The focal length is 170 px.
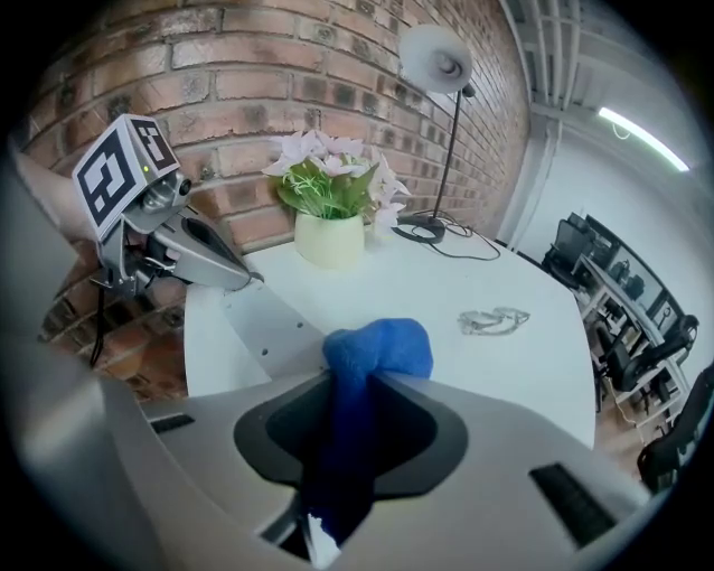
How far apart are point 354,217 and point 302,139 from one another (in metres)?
0.130

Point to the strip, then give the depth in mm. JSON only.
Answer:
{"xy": [273, 324], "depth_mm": 139}

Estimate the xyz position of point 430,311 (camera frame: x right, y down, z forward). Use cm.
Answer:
(9.8, 3.5, 21.4)

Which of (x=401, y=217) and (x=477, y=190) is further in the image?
(x=477, y=190)

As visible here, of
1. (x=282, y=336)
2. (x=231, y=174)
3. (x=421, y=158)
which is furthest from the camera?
(x=421, y=158)

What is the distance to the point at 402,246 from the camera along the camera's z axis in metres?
0.356

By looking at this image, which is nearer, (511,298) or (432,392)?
(432,392)

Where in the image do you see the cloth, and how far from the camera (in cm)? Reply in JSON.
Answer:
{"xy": [374, 352], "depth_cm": 10.4}

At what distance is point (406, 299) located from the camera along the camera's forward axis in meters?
0.229

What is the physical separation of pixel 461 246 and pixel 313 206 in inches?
15.34

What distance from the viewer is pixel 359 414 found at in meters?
0.091

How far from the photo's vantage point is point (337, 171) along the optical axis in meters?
0.201

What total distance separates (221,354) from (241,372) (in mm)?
33

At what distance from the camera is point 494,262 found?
1.187 feet

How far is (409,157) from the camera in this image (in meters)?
0.397

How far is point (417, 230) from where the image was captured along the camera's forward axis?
17.25 inches

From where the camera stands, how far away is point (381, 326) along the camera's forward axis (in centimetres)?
11.8

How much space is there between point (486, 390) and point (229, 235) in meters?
0.420

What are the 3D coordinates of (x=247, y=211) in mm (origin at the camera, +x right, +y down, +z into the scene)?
(-187, -128, 244)
